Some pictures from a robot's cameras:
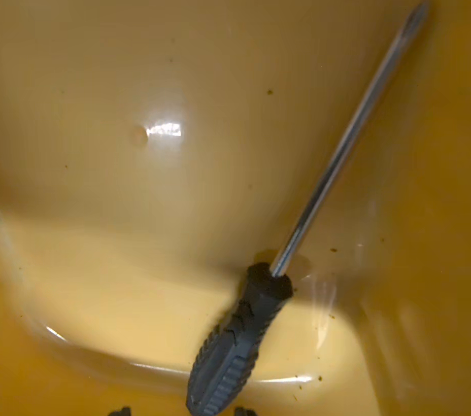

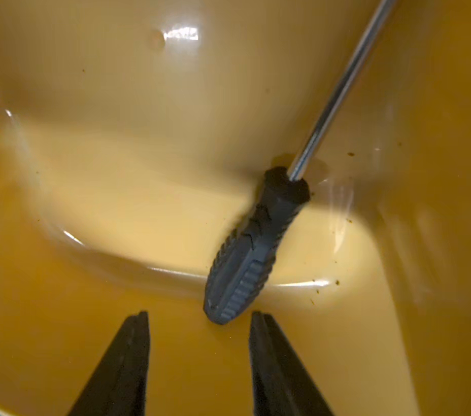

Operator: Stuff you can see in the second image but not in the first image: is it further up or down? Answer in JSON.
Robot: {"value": "down"}
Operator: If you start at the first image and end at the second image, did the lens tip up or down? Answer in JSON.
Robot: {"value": "down"}
